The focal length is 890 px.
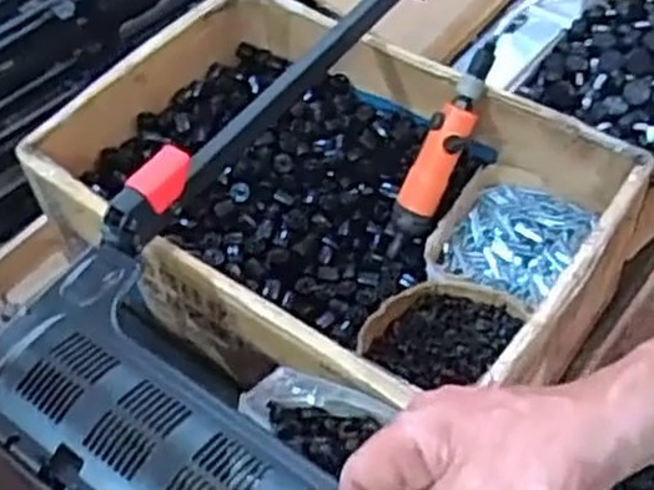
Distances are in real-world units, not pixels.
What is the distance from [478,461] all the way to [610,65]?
0.663 meters

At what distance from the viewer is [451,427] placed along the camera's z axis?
435mm

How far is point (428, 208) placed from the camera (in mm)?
919

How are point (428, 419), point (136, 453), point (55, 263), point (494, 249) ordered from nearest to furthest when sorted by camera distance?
point (428, 419) < point (136, 453) < point (494, 249) < point (55, 263)

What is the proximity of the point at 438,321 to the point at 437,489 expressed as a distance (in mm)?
408

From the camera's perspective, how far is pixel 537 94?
3.301 feet

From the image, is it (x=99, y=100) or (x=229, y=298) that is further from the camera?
(x=99, y=100)

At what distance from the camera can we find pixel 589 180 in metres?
0.861

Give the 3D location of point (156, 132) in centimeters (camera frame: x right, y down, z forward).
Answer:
(-18.9, -12.5, 96.9)

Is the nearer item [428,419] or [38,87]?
[428,419]

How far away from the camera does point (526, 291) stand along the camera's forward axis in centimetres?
85.7

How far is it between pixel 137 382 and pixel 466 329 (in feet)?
1.088

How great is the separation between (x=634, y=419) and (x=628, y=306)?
56.0cm

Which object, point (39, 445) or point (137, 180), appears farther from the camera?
point (137, 180)

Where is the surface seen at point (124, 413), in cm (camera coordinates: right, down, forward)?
(-13.9, 11.5, 61.2)

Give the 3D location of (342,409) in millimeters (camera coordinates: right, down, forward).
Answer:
(11, 123, 679)

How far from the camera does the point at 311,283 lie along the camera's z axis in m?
0.905

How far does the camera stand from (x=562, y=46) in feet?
3.431

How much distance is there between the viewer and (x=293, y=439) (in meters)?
0.685

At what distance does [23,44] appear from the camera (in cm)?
148.4

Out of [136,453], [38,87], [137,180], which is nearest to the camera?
[136,453]

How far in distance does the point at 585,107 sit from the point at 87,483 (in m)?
0.640

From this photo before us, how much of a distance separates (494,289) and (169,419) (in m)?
0.363
